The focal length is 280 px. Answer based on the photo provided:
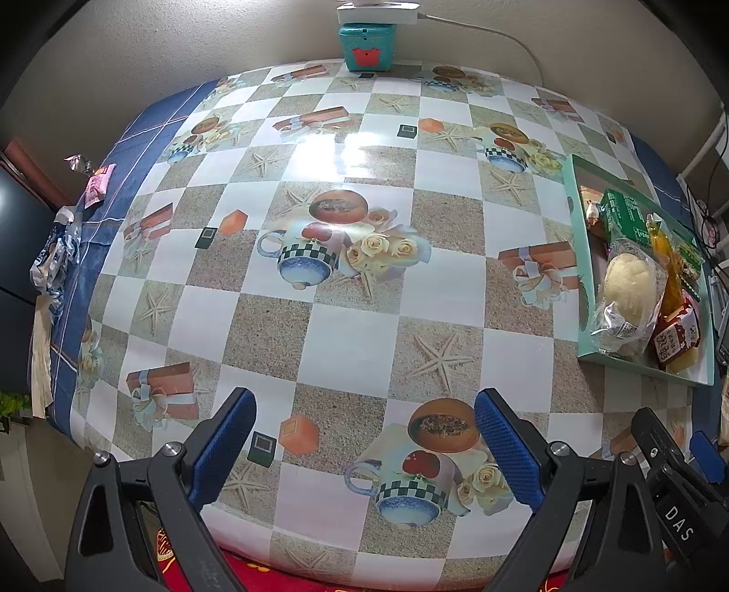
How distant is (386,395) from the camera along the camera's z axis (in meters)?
0.193

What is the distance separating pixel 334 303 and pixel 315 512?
0.534 feet

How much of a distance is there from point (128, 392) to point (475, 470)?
1.059ft

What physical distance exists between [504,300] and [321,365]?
0.501 feet

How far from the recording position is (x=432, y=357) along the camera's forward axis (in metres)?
0.199

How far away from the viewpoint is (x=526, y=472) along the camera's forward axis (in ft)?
0.209

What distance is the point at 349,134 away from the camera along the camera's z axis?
0.272 m

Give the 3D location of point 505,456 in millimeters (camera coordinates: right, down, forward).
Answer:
(50, 50, 79)

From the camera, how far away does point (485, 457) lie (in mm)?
173

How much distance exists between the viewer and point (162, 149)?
309 mm

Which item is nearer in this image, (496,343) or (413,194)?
(496,343)

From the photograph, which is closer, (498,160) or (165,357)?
(165,357)

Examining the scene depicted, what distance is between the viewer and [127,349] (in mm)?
214

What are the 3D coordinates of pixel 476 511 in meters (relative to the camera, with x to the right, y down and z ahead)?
(0.085, 0.148, 0.158)

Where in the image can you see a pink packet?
(98,186)

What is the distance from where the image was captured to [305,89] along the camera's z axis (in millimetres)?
315

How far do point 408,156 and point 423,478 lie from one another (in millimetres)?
293

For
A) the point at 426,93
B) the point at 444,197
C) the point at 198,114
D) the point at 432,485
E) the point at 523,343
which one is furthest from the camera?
the point at 198,114
